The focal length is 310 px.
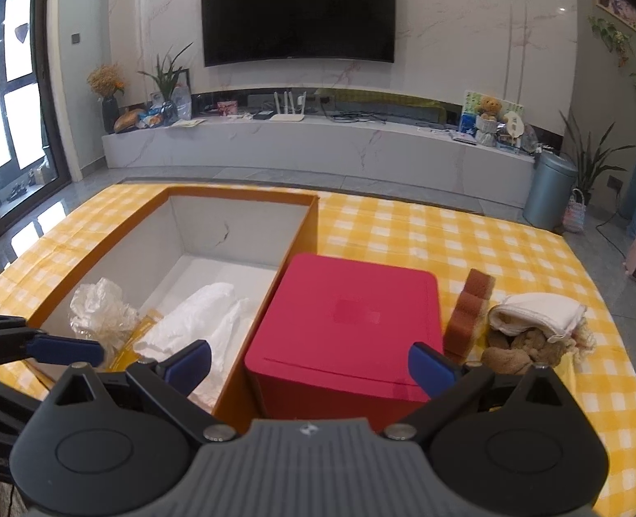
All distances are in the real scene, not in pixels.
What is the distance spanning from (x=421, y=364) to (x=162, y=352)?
0.677 feet

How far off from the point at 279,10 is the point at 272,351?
1904 mm

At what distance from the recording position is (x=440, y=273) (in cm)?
40.6

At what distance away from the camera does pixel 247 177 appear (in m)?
1.727

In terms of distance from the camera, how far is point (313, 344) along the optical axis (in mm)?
177

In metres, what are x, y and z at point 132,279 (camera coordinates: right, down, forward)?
(-0.229, 0.024, 0.332)

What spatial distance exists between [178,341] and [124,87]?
2.691m

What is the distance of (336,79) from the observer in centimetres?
163.0

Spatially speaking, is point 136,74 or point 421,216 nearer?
point 421,216

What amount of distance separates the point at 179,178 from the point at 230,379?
1905 mm

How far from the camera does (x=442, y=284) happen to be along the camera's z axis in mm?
388

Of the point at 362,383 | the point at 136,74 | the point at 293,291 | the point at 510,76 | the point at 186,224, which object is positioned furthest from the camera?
the point at 136,74

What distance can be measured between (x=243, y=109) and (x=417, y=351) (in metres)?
2.122

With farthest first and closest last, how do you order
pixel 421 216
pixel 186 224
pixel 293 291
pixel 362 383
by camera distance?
1. pixel 421 216
2. pixel 186 224
3. pixel 293 291
4. pixel 362 383

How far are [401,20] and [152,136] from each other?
1.803 metres

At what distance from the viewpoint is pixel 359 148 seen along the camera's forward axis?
5.302ft

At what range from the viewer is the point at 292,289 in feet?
0.706

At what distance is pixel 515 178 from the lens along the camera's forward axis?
143.8 cm

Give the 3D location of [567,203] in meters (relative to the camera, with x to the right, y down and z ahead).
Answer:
(1.344, -0.312, 1.235)

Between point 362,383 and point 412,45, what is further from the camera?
point 412,45

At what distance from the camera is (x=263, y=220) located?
1.223 ft

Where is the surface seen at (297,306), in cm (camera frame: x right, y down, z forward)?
(-1.4, 3.1, 20.2)

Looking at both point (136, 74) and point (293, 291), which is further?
point (136, 74)
